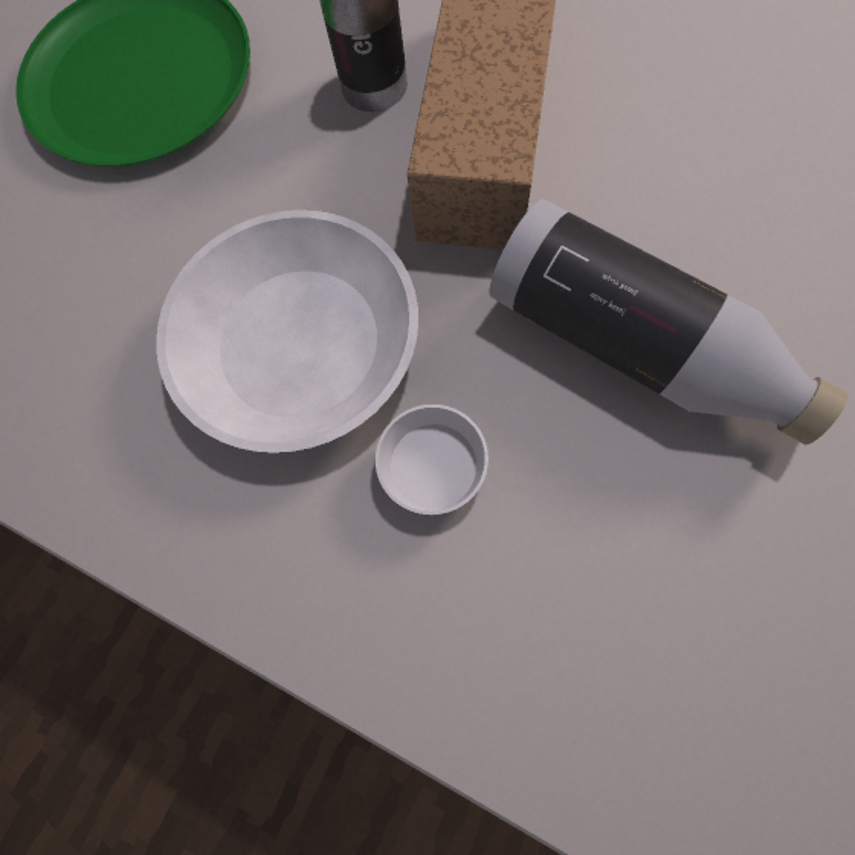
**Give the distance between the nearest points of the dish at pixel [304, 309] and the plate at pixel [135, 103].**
Approx. 88 millimeters

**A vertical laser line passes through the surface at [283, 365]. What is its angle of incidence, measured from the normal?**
Approx. 0°

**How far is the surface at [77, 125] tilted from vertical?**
Approx. 90°

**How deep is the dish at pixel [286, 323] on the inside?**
Approx. 23 millimeters

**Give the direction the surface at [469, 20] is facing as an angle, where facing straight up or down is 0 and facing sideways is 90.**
Approx. 0°

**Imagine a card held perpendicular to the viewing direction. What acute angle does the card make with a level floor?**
Approx. 17°

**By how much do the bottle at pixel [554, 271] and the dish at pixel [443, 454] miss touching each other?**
Approx. 63 millimeters

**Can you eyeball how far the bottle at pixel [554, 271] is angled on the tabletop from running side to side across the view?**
Approx. 35°

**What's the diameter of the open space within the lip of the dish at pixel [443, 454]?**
Approx. 53 millimeters

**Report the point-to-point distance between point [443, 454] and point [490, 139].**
Approx. 164 millimeters

